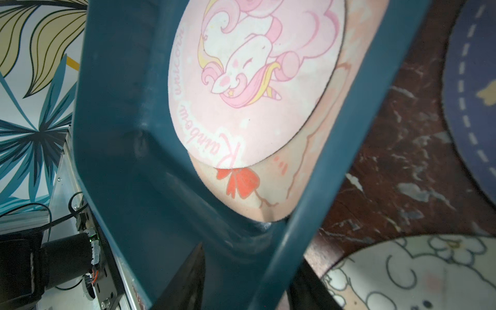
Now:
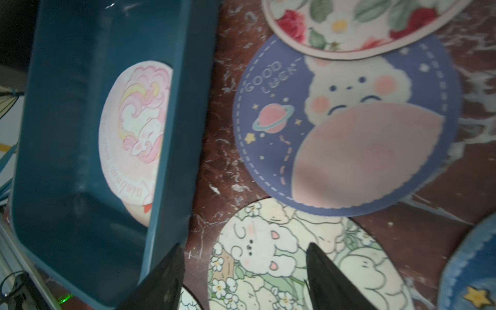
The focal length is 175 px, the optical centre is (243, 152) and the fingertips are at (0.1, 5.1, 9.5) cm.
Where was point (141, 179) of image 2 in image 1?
[221, 130]
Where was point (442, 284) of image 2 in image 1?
out of view
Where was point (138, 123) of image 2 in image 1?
[230, 42]
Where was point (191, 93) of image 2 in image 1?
out of view
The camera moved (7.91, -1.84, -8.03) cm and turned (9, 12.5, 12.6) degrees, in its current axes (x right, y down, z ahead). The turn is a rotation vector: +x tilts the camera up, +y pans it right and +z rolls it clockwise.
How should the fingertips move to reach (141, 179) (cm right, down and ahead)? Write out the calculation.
In image 1: (221, 130)
Lens distortion: small
Without the rotation = (221, 130) rotated by (-9, -12.5, -12.6) degrees = (179, 167)
Disparity in x = 179 − 141 = 38 px
Pixels from centre = 179 − 243 = -64 px
Depth = (focal length × move right − pixels from centre × move ahead) / disparity = (175 × 7.91 − (-64) × (-8.03)) / 38 = (1384.25 − 513.92) / 38 = 870.33 / 38 = 22.9 cm
Right of the camera ≈ -13.4 cm
Down from the camera ≈ 3.3 cm
From the fingertips = (right, down, depth) − fingertips = (-13.4, 3.3, 22.9) − (0.1, 5.1, 9.5) = (-13.5, -1.8, 13.4) cm
Between the fingers? no
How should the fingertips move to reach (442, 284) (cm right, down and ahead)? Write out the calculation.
In image 1: out of view, so can't triangulate
Estimated depth ≈ 12.4 cm
Right of the camera ≈ 14.2 cm
Down from the camera ≈ 8.7 cm
From the fingertips = (right, down, depth) − fingertips = (14.2, 8.7, 12.4) − (0.1, 5.1, 9.5) = (14.1, 3.6, 2.9) cm
Between the fingers? no
